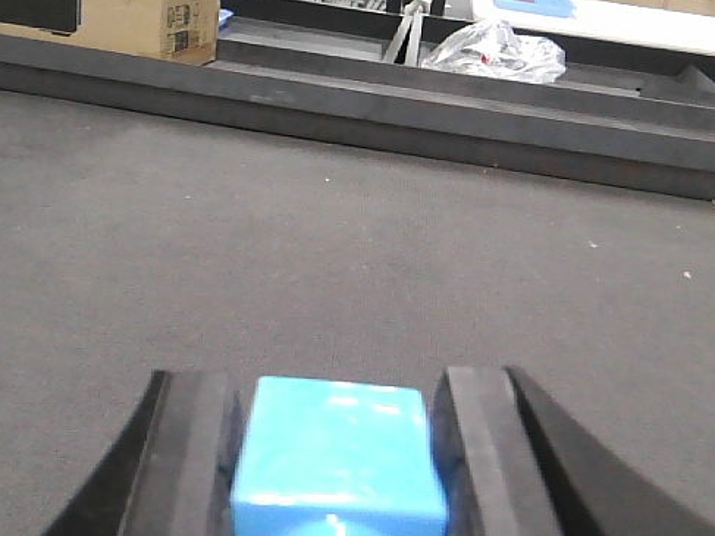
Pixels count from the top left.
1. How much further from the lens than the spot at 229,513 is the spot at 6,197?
62.4cm
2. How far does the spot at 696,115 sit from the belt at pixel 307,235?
65.2cm
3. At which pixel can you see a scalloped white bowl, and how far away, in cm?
This image doesn't seem to have a scalloped white bowl in it.
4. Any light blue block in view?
Yes
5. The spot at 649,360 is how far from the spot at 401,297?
21.1cm
